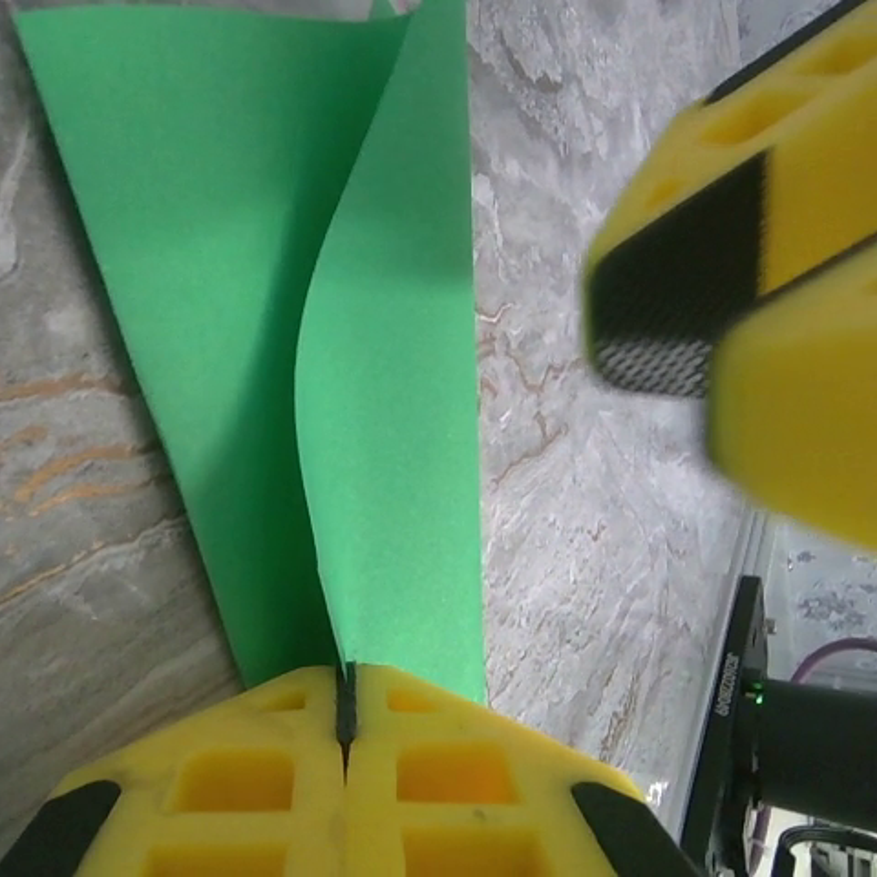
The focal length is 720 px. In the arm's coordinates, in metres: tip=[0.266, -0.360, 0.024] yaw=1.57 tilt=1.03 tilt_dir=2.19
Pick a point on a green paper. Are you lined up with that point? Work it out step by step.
Green paper: at (271, 169)
Going straight down, the gripper lands at: (280, 695)
Error right in the picture ~ -0.012 m
Error up in the picture ~ 0.068 m
Picture right, in the arm's axes = (cos(yaw), sin(yaw)) = (cos(1.57), sin(1.57)) = (0.001, 1.000)
Picture up, in the arm's axes = (-sin(yaw), cos(yaw)) = (-1.000, 0.001)
Move = error right * picture right + error up * picture up = -0.012 * (0.001, 1.000) + 0.068 * (-1.000, 0.001) = (-0.068, -0.012) m
Goal = tip + move = (0.266, -0.360) + (-0.068, -0.012) = (0.198, -0.372) m
Distance to move = sqrt((-0.068)**2 + (-0.012)**2) = 0.069 m
Lined up (within 0.02 m)? 0.069 >= 0.02, so no
